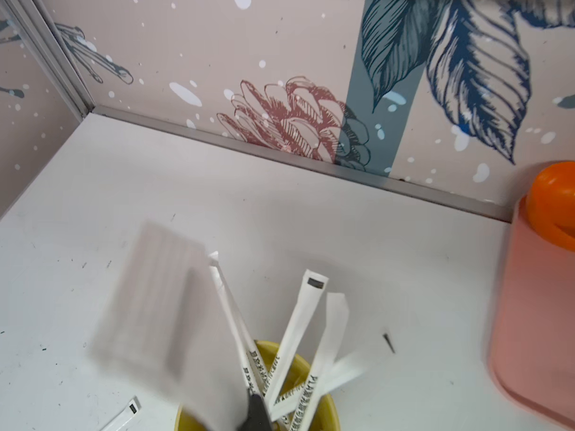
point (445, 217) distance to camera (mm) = 483
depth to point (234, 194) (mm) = 503
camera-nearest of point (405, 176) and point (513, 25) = point (513, 25)
